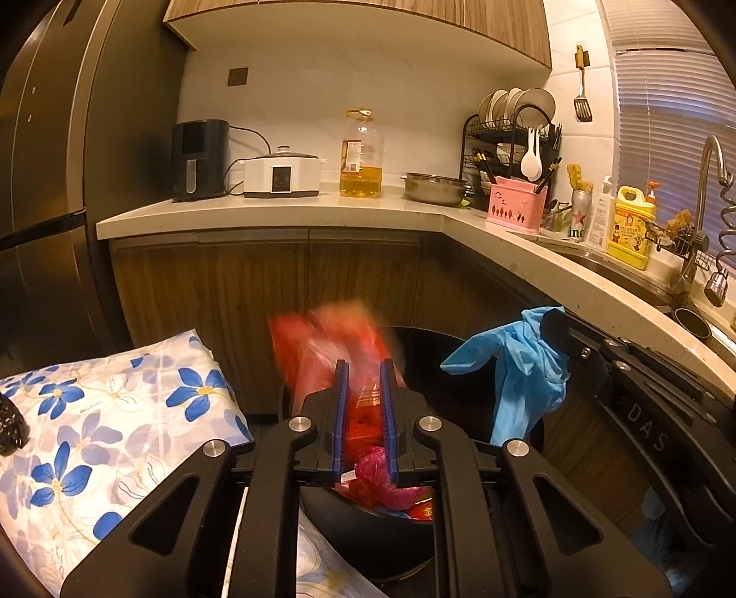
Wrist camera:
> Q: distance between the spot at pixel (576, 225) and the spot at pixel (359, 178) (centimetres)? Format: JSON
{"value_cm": 77.9}
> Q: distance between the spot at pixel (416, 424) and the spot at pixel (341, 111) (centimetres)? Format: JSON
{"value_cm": 126.7}
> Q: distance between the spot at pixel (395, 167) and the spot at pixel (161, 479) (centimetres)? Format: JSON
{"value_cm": 128.6}
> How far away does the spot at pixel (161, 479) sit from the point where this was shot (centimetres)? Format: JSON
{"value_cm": 17.0}
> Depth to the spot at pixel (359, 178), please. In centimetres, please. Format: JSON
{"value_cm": 94.4}
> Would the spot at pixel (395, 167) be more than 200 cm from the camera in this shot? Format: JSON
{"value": false}
